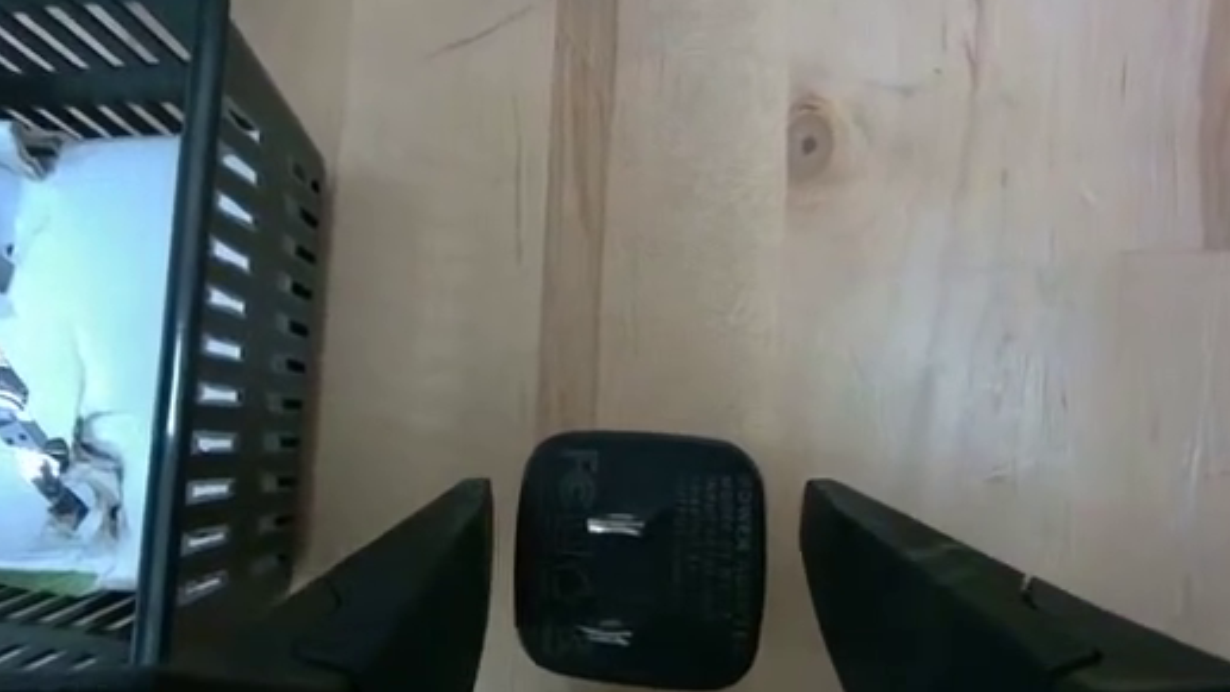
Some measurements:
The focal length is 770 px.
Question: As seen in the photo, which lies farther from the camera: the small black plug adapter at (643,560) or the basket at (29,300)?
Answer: basket

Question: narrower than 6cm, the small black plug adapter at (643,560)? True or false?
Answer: True

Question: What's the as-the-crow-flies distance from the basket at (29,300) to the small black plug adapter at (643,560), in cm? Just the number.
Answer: 12.6

